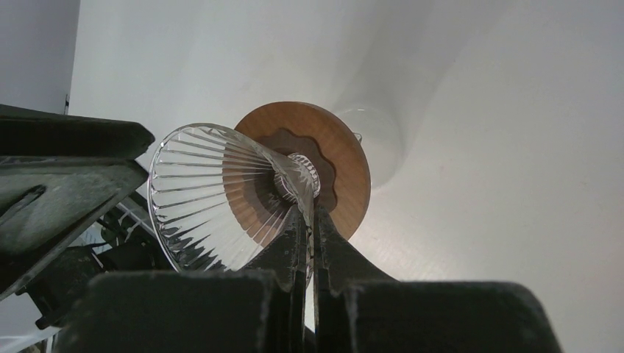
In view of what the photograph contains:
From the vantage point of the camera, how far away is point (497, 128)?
0.873 feet

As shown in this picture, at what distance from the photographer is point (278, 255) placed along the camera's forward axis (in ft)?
0.285

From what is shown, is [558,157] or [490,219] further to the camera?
[490,219]

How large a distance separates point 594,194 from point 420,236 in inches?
5.54

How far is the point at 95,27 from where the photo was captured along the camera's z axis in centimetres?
44.1

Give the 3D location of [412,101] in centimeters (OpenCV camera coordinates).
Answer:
(8.9, -6.9, 28.9)

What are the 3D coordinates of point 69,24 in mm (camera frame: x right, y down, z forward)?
(-398, -247, 510)

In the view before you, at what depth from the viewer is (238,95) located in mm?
366

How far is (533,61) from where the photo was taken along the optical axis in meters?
0.246

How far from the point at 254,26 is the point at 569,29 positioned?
0.279 meters

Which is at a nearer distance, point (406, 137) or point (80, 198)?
point (80, 198)

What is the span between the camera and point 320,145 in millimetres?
174

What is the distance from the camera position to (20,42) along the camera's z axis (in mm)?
475

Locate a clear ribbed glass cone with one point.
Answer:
[209, 193]

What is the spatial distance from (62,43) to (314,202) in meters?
0.586

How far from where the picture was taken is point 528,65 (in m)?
0.248

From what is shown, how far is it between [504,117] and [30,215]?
0.311m

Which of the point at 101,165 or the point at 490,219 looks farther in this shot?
the point at 490,219
